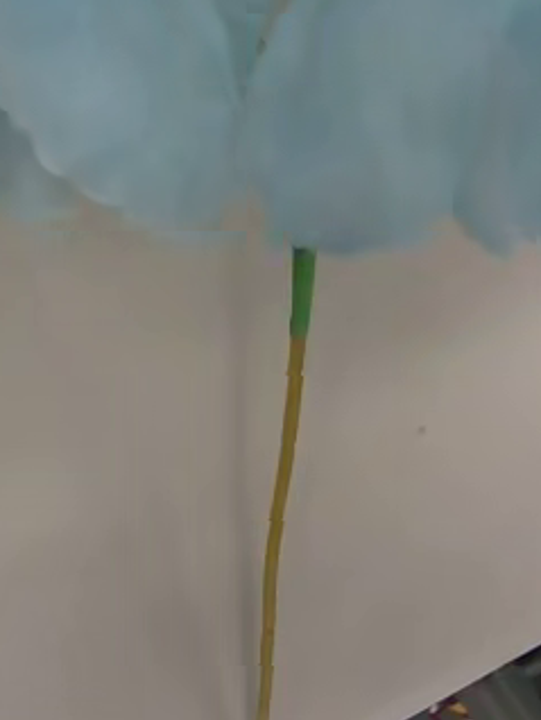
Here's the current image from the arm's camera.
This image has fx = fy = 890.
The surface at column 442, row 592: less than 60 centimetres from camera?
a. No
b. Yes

b.

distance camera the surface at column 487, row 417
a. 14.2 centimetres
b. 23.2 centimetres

b.

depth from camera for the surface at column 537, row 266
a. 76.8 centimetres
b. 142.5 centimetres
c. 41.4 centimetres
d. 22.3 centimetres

d.

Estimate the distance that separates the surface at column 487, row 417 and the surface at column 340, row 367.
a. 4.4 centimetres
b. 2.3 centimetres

a.

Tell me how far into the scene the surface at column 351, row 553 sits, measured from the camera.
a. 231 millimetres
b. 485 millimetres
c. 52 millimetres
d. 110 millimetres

a.

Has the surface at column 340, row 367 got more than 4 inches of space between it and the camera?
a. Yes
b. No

a.

